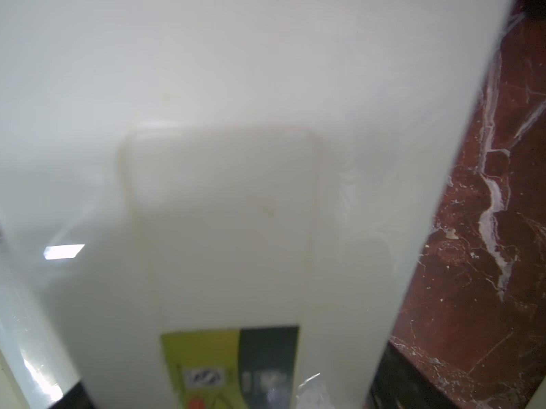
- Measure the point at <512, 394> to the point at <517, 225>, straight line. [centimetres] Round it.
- 18 cm
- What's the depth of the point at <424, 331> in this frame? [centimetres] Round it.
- 25 cm
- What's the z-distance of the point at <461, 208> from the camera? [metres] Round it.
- 0.22 m
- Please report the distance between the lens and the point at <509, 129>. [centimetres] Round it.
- 20 cm
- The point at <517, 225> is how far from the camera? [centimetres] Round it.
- 22 cm
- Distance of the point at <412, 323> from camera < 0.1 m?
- No
